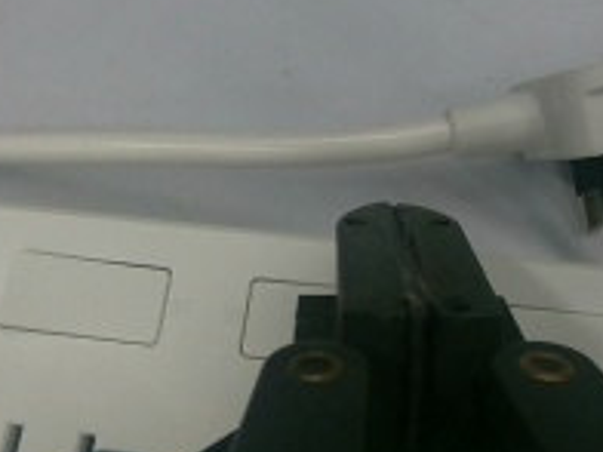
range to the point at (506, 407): 7 centimeters
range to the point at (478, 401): 7 centimeters
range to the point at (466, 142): 13 centimeters
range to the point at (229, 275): 12 centimeters
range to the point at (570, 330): 11 centimeters
